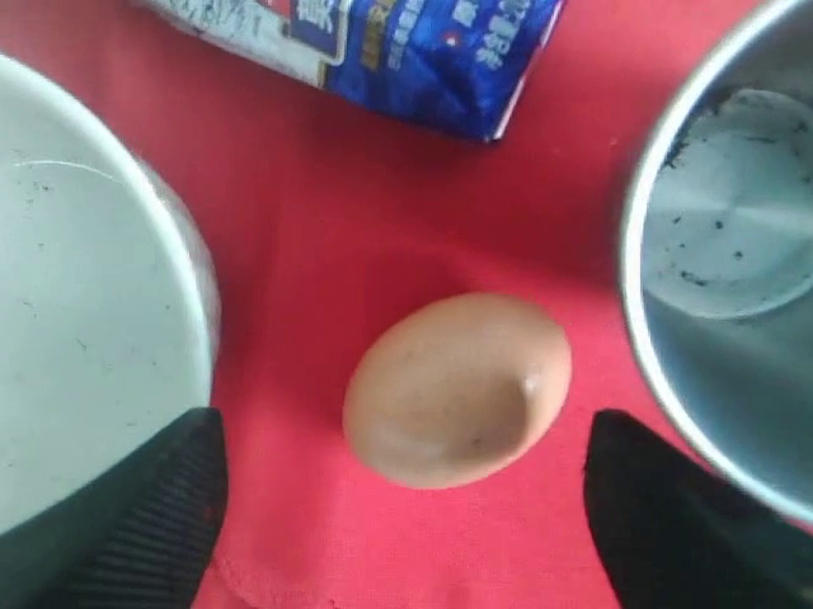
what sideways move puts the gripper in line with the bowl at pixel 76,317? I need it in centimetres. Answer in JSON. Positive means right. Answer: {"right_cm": -9.6}
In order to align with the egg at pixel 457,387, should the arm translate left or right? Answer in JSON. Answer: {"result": "right"}
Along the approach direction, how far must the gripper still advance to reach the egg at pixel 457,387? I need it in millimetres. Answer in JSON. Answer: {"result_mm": 20}
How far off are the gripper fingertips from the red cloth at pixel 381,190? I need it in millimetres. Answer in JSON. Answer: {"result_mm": 73}
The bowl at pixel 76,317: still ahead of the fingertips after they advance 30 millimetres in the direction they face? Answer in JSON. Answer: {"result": true}
